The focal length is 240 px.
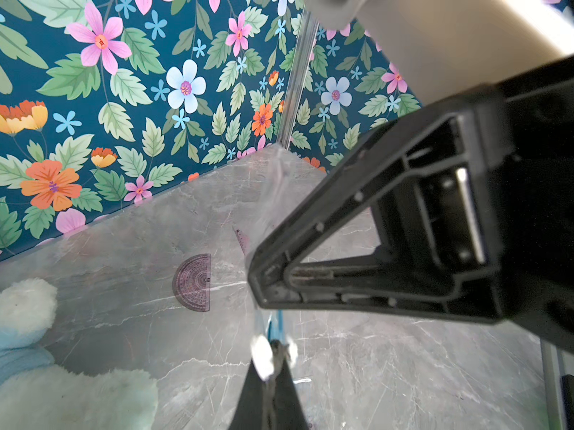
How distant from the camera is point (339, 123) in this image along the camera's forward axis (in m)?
0.706

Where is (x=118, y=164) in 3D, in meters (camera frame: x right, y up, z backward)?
(-0.305, 0.085, -0.417)

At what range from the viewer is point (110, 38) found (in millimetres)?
324

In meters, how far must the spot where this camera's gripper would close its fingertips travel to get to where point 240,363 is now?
0.266

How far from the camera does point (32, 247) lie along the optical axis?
0.364 meters

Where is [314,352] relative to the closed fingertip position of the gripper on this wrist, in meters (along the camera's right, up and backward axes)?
(0.044, -0.137, -0.257)

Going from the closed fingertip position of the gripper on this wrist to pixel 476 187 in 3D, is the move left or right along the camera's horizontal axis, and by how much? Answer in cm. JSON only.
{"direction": "right", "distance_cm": 5.5}

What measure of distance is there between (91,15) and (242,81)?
303mm

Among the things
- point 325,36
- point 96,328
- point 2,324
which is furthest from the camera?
point 325,36

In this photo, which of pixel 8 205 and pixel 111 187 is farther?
pixel 111 187

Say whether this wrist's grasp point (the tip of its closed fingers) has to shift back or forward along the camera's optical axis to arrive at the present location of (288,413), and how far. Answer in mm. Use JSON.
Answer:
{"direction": "back", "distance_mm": 34}

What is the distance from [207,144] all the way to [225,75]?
145 mm

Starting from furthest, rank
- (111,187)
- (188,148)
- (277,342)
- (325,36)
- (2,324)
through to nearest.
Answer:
1. (325,36)
2. (188,148)
3. (111,187)
4. (2,324)
5. (277,342)

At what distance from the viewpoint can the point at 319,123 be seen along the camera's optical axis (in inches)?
29.12

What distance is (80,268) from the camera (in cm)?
34.8

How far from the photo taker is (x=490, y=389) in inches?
14.88

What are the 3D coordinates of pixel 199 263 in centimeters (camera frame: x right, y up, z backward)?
(-15.3, -7.8, -40.7)

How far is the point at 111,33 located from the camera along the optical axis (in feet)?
1.057

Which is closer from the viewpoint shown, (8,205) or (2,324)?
(2,324)

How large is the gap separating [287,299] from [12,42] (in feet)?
1.357

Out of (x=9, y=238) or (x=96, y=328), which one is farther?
(x=9, y=238)

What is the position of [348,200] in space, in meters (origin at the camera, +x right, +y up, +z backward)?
(0.019, 0.004, -0.077)

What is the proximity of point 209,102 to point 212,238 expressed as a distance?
0.277 meters

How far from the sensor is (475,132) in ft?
0.208

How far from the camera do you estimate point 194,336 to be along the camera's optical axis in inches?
12.77
